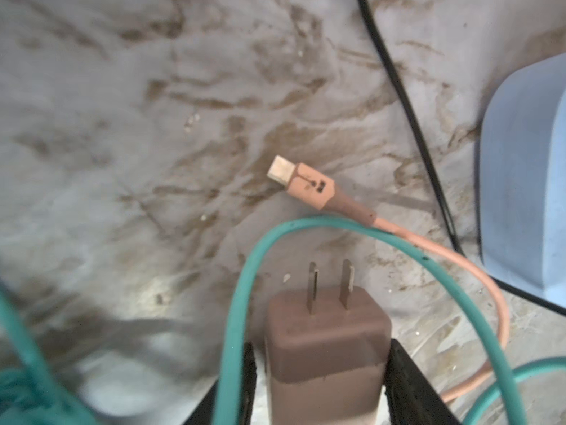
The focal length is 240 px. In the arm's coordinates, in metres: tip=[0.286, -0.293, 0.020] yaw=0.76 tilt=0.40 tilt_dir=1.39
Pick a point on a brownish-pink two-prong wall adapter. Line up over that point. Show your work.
Brownish-pink two-prong wall adapter: at (327, 340)
Where the gripper would land: (316, 354)
Offset right in the picture ≈ 0.000 m
Offset up in the picture ≈ 0.018 m
Picture right, in the arm's axes = (cos(yaw), sin(yaw)) = (cos(0.76), sin(0.76)) = (0.725, 0.689)
Picture up, in the arm's axes = (-sin(yaw), cos(yaw)) = (-0.689, 0.725)
Move = offset right × picture right + offset up × picture up = 0.000 × (0.725, 0.689) + 0.018 × (-0.689, 0.725) = (-0.012, 0.013) m
Target = tip + move = (0.286, -0.293) + (-0.012, 0.013) = (0.274, -0.280) m
Length of the move = √((-0.012)² + 0.013²) = 0.018 m
Already lined up (within 0.02 m)? 0.018 < 0.02, so yes
